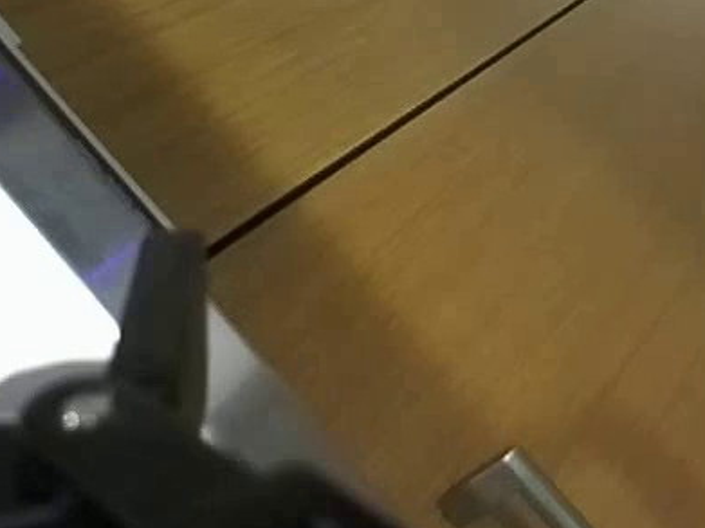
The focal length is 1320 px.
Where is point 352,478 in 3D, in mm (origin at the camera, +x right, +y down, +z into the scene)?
(0, 59, 373)

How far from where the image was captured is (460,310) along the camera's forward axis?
497mm

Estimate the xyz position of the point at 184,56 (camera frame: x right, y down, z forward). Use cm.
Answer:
(-6.3, -7.7, 48.5)

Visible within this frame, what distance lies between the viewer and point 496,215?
1.829ft

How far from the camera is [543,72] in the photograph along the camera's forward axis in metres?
0.683

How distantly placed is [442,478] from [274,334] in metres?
0.071

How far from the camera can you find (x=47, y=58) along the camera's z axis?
0.435 m

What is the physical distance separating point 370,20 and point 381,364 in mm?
207

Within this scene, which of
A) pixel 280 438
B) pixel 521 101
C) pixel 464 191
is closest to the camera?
pixel 280 438

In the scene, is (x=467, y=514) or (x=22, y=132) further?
(x=467, y=514)

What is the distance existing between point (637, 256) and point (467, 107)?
10.4 cm

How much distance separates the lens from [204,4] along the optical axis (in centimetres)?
51.6

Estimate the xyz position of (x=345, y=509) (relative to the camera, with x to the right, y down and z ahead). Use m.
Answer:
(-0.001, 0.017, 0.097)

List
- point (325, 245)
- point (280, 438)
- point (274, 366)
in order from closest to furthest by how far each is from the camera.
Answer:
point (280, 438), point (274, 366), point (325, 245)

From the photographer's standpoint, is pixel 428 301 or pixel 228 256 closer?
pixel 228 256

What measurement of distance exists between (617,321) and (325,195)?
6.13 inches

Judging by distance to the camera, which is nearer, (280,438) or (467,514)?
(280,438)

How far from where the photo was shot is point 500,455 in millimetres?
429

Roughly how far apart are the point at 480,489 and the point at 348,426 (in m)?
0.046

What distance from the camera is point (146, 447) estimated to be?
11.2 cm

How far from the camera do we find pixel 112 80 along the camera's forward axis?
45.1 cm

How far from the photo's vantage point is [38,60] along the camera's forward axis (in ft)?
1.419

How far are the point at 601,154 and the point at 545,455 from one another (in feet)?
0.759
